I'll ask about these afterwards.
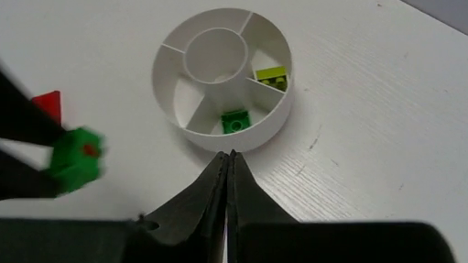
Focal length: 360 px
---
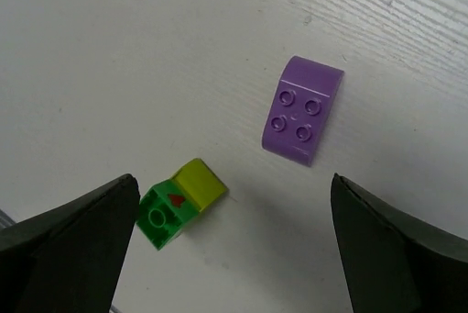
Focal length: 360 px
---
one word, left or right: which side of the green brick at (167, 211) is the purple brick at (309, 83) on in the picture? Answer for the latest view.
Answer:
Right.
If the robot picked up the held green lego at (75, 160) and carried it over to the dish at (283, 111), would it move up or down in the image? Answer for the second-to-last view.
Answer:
Up.
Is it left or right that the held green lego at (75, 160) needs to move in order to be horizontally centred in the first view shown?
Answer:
Right.
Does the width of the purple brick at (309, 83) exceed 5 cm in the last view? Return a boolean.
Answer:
False
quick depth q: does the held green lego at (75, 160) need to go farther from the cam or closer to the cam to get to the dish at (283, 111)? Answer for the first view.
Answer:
Farther.
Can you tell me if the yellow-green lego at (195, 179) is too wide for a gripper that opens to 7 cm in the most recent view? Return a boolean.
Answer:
False
